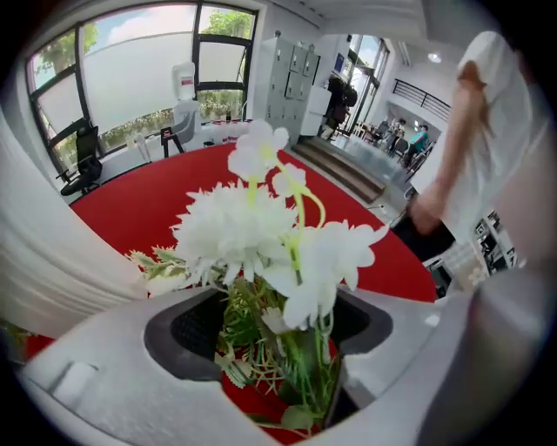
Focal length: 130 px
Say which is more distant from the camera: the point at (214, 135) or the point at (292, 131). Checking the point at (214, 135) against the point at (292, 131), the farther from the camera turns out to be the point at (292, 131).
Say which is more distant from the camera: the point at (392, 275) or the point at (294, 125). Checking the point at (392, 275) against the point at (294, 125), the farther from the camera turns out to be the point at (294, 125).
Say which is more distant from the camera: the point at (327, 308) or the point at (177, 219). Checking the point at (327, 308) against the point at (177, 219), the farther from the camera turns out to be the point at (177, 219).
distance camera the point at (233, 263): The photo places the point at (233, 263) at a depth of 0.082 m.
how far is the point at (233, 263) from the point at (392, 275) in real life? Measured in 3D, the distance from the point at (392, 275) to the point at (233, 263) is 0.218 m.
